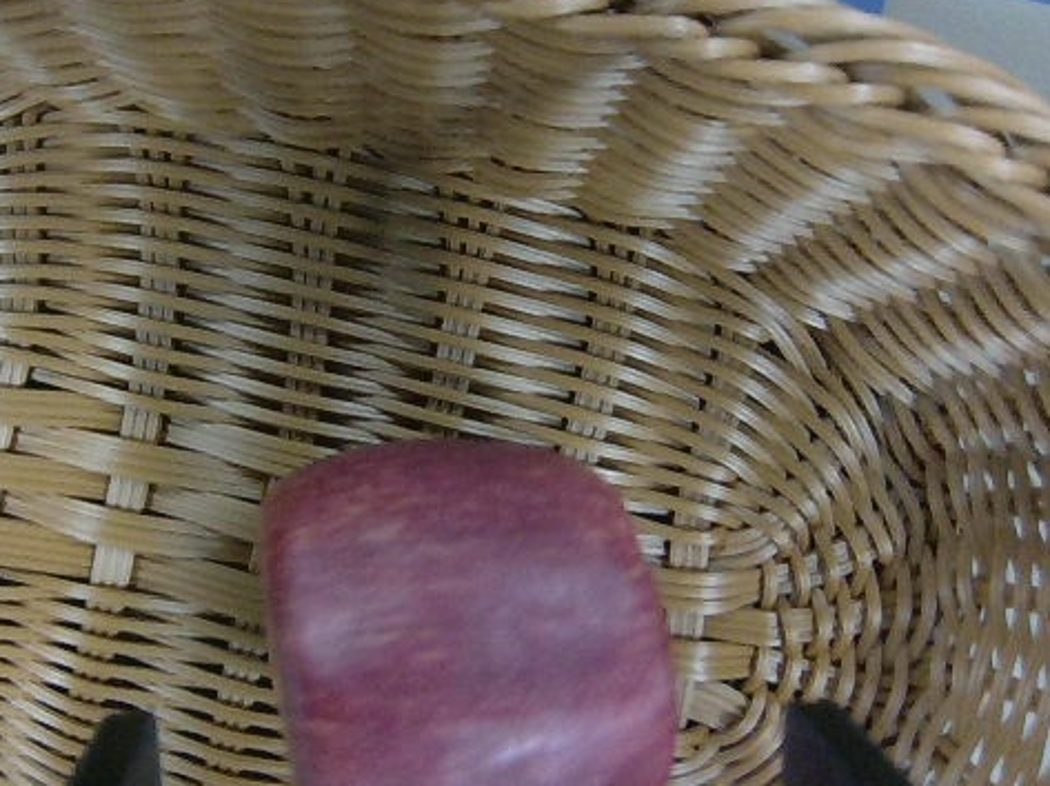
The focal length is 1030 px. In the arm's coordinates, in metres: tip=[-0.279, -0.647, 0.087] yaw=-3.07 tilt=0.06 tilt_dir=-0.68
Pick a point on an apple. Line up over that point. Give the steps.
Apple: pixel (469, 642)
Spot straight below the gripper: (463, 711)
Gap right in the picture ≈ 0.001 m
Gap up in the picture ≈ 0.010 m
Picture right, in the arm's axes = (cos(yaw), sin(yaw)) = (cos(-3.07), sin(-3.07)) = (-0.997, -0.072)
Picture up, in the arm's axes = (-sin(yaw), cos(yaw)) = (0.072, -0.997)
Move = gap right × picture right + gap up × picture up = 0.001 × (-0.997, -0.072) + 0.010 × (0.072, -0.997) = (0.000, -0.010) m
Goal = tip + move = (-0.279, -0.647) + (0.000, -0.010) = (-0.279, -0.657) m
Length of the move = √(0.000² + (-0.010)²) = 0.010 m
Lined up to begin with (within 0.02 m)? 0.010 < 0.02, so yes
